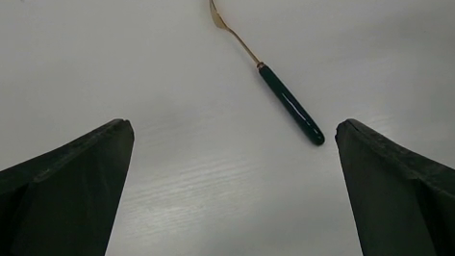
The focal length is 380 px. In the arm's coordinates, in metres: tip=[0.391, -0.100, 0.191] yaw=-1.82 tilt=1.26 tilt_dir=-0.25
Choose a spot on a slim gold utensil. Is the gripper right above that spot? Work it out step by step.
Slim gold utensil: at (291, 105)
Spot straight below the gripper: (246, 180)
Error right in the picture ≈ 0.039 m
Error up in the picture ≈ 0.061 m
Picture right, in the arm's axes = (cos(yaw), sin(yaw)) = (cos(-1.82), sin(-1.82)) = (-0.247, -0.969)
Picture up, in the arm's axes = (-sin(yaw), cos(yaw)) = (0.969, -0.247)
Move = error right * picture right + error up * picture up = 0.039 * (-0.247, -0.969) + 0.061 * (0.969, -0.247) = (0.049, -0.053) m
New position = tip + move = (0.391, -0.100) + (0.049, -0.053) = (0.440, -0.153) m
Length of the move = sqrt(0.049^2 + (-0.053)^2) = 0.072 m
Lined up (within 0.02 m)? 0.072 >= 0.02, so no
